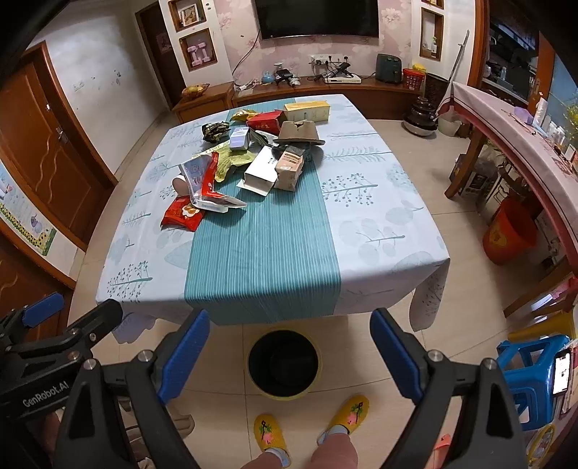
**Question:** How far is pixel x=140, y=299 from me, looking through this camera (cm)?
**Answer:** Around 30.2 centimeters.

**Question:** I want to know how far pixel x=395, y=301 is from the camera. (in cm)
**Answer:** Approximately 36.6 centimeters.

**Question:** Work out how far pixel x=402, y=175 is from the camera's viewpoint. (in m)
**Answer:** It's 0.376 meters away.

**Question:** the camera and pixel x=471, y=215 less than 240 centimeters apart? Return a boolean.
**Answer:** True

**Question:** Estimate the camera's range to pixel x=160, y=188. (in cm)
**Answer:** Close to 44.7 centimeters.

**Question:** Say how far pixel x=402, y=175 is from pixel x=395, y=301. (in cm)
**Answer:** Close to 24.1 centimeters.

